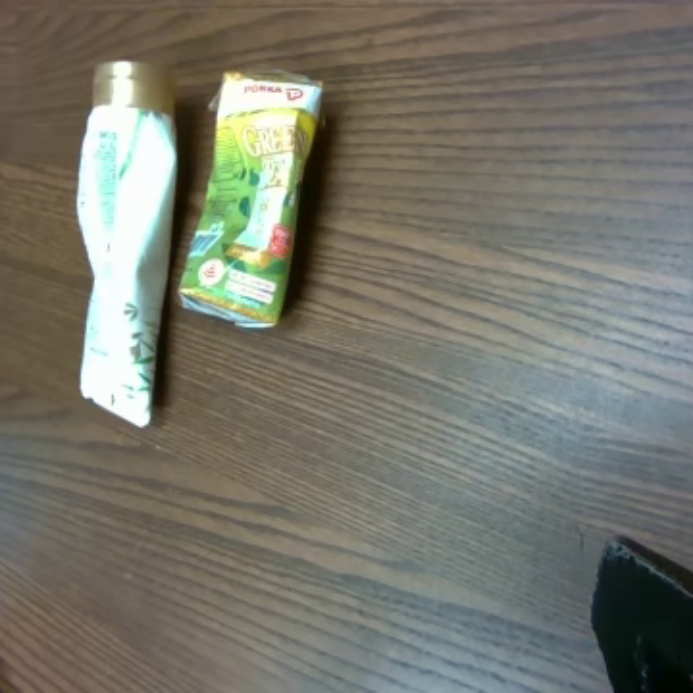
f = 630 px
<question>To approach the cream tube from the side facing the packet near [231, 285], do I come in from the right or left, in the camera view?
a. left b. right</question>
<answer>b</answer>
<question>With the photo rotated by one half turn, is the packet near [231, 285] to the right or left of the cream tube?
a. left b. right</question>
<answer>a</answer>
